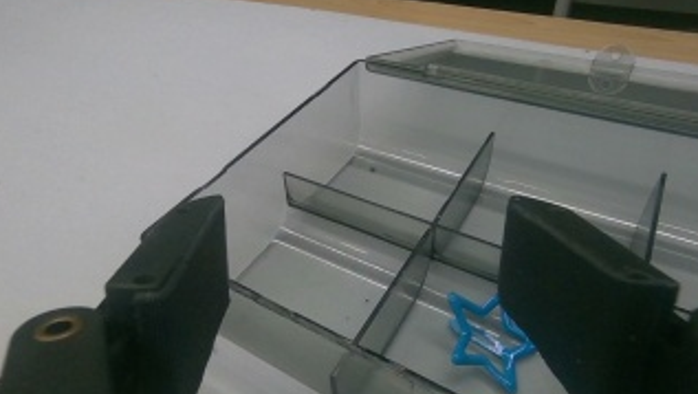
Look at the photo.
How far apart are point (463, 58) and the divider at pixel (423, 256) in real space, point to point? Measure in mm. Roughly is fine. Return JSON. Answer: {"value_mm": 170}
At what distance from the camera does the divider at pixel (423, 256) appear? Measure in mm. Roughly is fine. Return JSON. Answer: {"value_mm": 153}
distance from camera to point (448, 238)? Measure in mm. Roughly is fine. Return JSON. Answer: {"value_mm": 157}
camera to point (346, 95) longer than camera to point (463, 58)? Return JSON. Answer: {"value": false}
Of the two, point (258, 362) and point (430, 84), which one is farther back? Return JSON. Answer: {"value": "point (430, 84)"}
